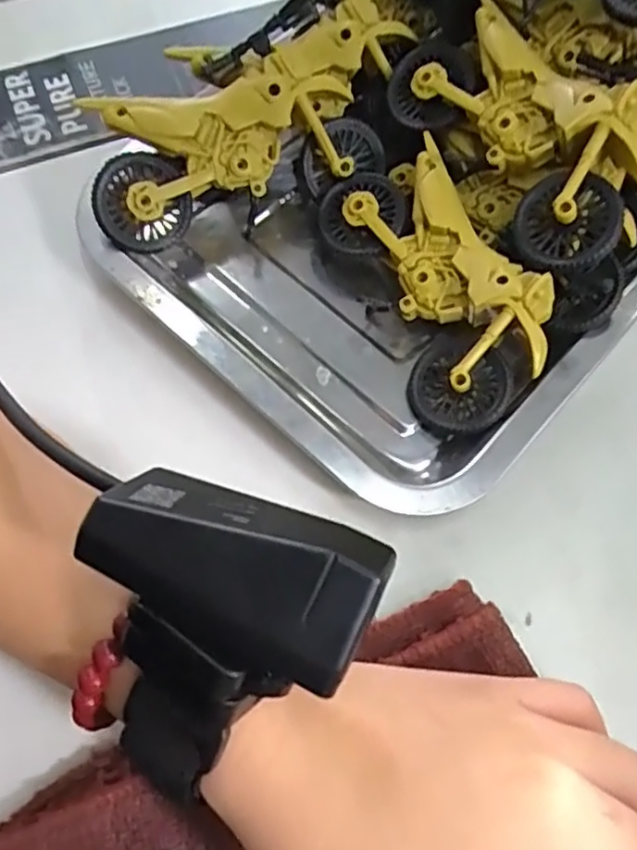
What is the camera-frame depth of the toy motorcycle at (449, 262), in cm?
26.5
